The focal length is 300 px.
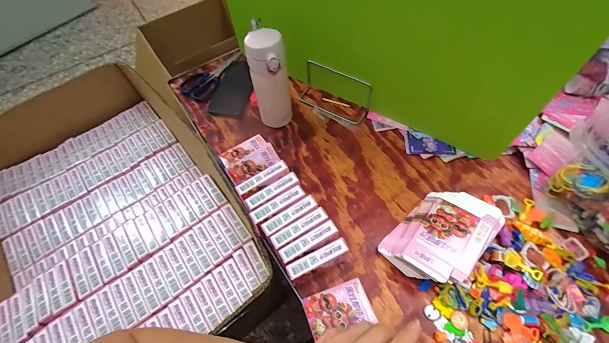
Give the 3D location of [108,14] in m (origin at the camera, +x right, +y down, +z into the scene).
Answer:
(-1.070, -0.854, 1.638)

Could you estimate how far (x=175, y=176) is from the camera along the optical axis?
28.62 inches

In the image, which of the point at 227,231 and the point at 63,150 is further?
the point at 63,150

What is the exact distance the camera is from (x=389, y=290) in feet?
1.50

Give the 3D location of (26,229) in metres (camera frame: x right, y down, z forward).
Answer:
(-0.625, 0.131, 0.675)

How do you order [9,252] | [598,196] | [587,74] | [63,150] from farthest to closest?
[63,150] → [9,252] → [587,74] → [598,196]

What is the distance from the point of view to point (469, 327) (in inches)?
16.68

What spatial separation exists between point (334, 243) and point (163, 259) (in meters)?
0.33

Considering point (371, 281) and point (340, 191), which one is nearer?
point (371, 281)

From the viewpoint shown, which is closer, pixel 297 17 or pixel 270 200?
pixel 270 200

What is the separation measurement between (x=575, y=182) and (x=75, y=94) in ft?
3.41

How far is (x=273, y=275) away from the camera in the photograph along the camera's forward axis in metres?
0.47

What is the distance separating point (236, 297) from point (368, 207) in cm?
27.7

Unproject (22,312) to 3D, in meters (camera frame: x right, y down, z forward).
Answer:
(-0.492, 0.245, 0.523)

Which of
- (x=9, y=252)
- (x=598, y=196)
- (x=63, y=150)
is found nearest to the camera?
(x=598, y=196)

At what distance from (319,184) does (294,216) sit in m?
0.12

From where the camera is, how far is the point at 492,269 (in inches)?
17.54

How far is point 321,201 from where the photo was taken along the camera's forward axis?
538mm

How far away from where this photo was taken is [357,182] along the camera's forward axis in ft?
1.83

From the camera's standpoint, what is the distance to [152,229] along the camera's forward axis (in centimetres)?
58.5

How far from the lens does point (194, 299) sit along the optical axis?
516mm

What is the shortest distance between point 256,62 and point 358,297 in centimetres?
40.0

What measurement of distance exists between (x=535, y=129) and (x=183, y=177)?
2.463ft
